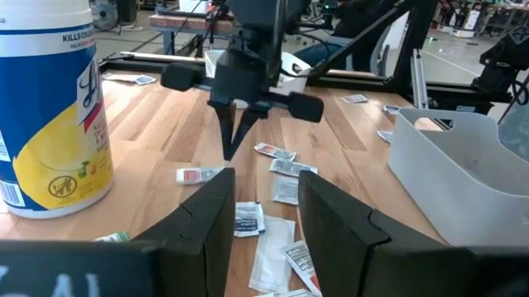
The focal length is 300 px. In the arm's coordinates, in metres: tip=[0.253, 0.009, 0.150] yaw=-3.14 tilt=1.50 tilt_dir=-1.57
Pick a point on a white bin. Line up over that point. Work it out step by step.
White bin: at (468, 181)
Going straight down, the gripper lands: below the picture
Offset right in the picture ≈ 0.199 m
Offset up in the picture ≈ 0.138 m
Picture right, in the arm's axes = (cos(yaw), sin(yaw)) = (cos(-3.14), sin(-3.14)) = (-1.000, -0.002)
Picture up, in the arm's axes = (-sin(yaw), cos(yaw)) = (0.002, -1.000)
Move = offset right × picture right + offset up × picture up = 0.199 × (-1.000, -0.002) + 0.138 × (0.002, -1.000) = (-0.199, -0.138) m
New position = tip + move = (0.253, 0.009) + (-0.199, -0.138) = (0.054, -0.129) m
Length of the move = √((-0.199)² + (-0.138)²) = 0.242 m
Already lined up (within 0.02 m)? 0.242 ≥ 0.02, so no
